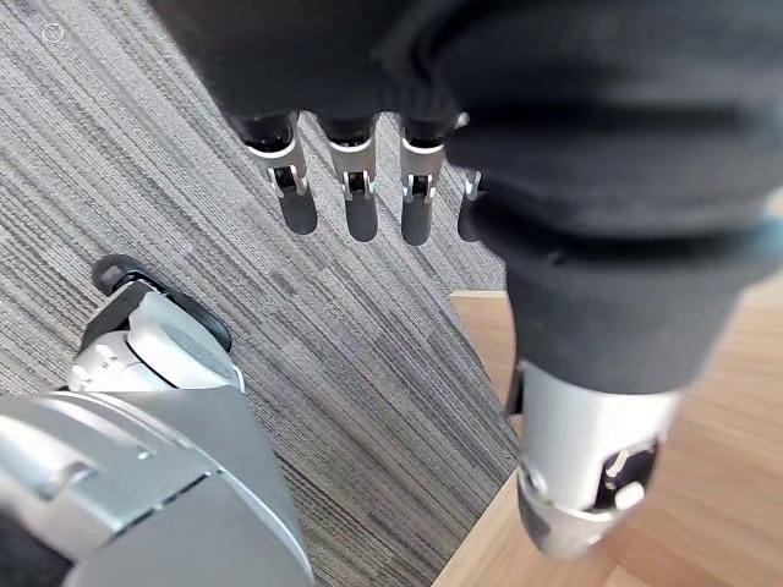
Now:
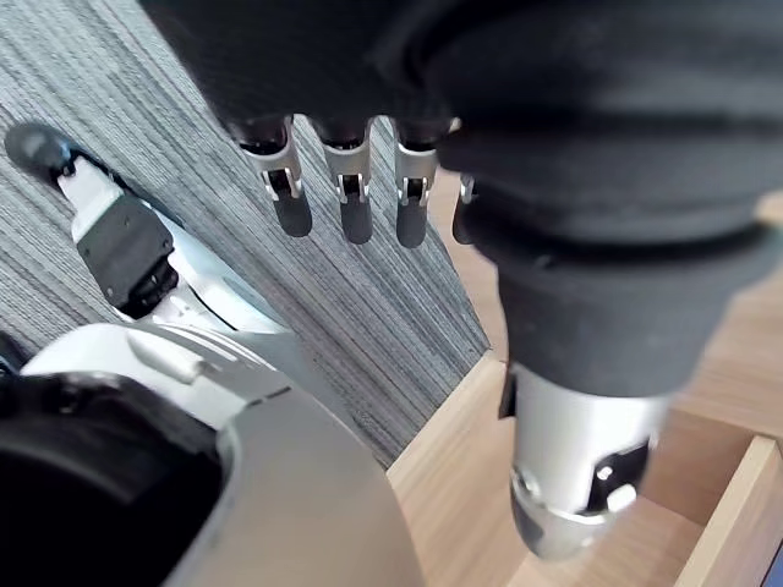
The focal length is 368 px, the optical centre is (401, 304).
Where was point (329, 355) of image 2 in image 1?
[379, 483]
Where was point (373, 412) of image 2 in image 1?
[418, 531]
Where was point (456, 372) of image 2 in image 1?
[495, 481]
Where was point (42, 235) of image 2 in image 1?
hidden
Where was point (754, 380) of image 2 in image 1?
out of view
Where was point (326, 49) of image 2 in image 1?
on the gripper
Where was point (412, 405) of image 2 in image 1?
[454, 519]
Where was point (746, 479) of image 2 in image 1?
out of view
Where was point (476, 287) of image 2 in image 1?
hidden
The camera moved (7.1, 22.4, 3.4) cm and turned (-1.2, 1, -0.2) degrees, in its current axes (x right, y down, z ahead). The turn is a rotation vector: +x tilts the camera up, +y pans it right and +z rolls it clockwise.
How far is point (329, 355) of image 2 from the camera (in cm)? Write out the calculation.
In image 1: (379, 483)
Lens distortion: small
Without the rotation = (379, 483) rotated by (1.2, -1, 0.2) degrees = (372, 474)
Shift in y = 474 - 355 = 119 px
Pixels from centre = 474 - 304 = 170 px
Depth = (focal length * move down - pixels from centre * move ahead) / shift = (368 * 22.4 - 170 * 3.4) / 119 = (8243.2 - 578) / 119 = 7665.2 / 119 = 64.4 cm
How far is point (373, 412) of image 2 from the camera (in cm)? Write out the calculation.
In image 1: (418, 531)
Lens distortion: small
Without the rotation = (418, 531) rotated by (1.2, -1, 0.2) degrees = (411, 520)
Shift in y = 520 - 412 = 108 px
Pixels from centre = 520 - 304 = 216 px
Depth = (focal length * move down - pixels from centre * move ahead) / shift = (368 * 22.4 - 216 * 3.4) / 108 = (8243.2 - 734.4) / 108 = 7508.8 / 108 = 69.5 cm
